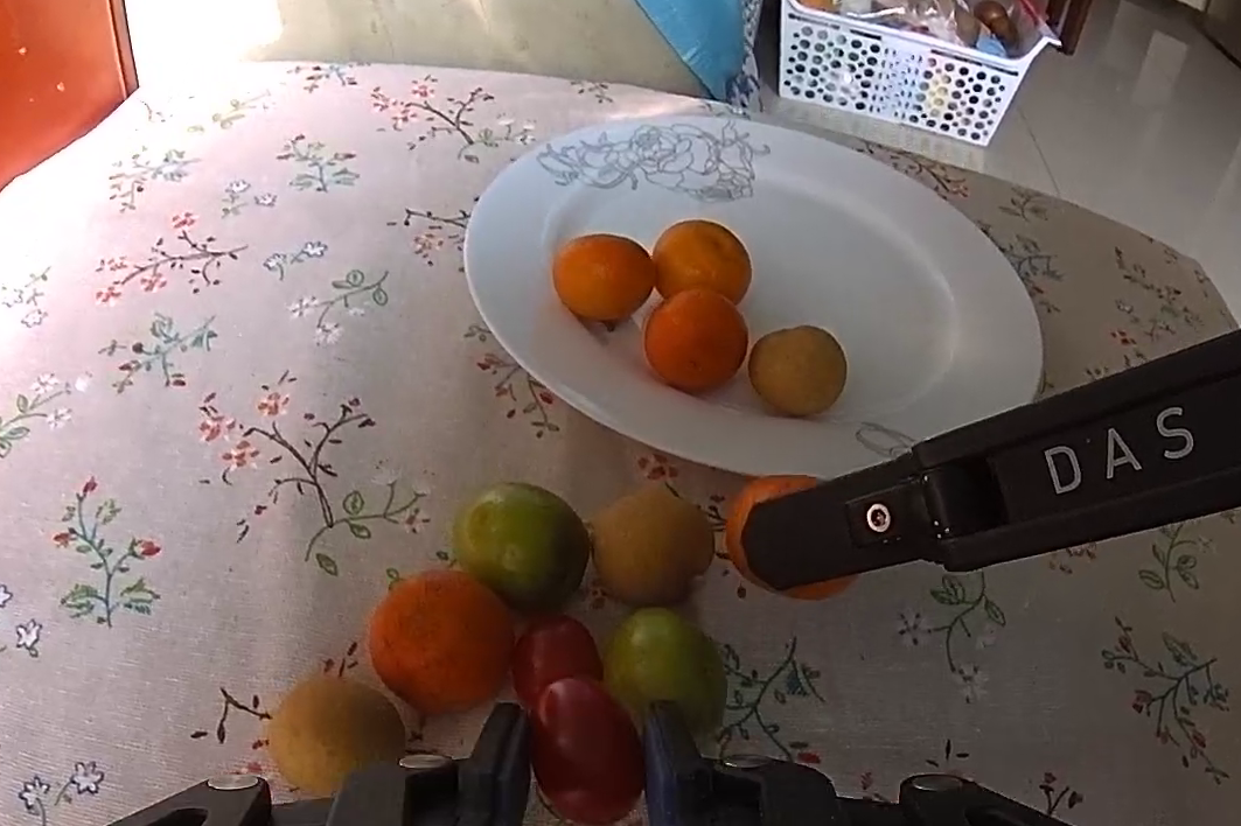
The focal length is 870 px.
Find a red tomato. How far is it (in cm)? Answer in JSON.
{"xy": [588, 754], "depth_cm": 13.5}
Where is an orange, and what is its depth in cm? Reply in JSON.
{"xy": [692, 331], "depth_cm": 24.3}
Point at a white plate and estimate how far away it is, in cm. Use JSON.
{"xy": [855, 247], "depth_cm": 31.6}
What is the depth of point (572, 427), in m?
0.253
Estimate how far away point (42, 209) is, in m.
0.309
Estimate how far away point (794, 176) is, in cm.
33.7
